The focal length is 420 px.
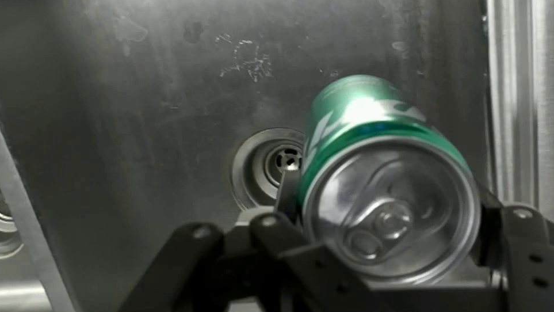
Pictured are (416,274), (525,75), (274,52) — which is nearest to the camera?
(416,274)

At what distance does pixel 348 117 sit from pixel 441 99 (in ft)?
0.871

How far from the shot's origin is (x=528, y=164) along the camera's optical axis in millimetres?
269

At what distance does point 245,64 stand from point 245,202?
0.148 m

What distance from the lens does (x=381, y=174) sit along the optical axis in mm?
137

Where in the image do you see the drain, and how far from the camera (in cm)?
(263,166), 44.4 cm

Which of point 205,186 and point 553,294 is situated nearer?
point 553,294

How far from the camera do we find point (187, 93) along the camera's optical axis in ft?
1.390

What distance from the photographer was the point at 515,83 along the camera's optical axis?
0.254 meters

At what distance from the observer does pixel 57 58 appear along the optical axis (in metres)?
0.398

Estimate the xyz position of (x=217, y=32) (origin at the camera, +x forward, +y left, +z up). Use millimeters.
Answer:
(398, 56, 116)

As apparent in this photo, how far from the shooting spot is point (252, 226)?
0.122 m

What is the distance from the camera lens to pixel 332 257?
0.325 ft

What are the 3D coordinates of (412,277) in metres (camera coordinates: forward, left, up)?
(0.142, -0.046, -0.041)

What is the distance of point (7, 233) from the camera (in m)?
0.530

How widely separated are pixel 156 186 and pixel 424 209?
1.228 ft

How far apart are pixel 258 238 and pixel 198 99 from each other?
0.325m

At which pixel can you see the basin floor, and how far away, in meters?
(172, 86), 0.424 meters

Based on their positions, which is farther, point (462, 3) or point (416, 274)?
point (462, 3)
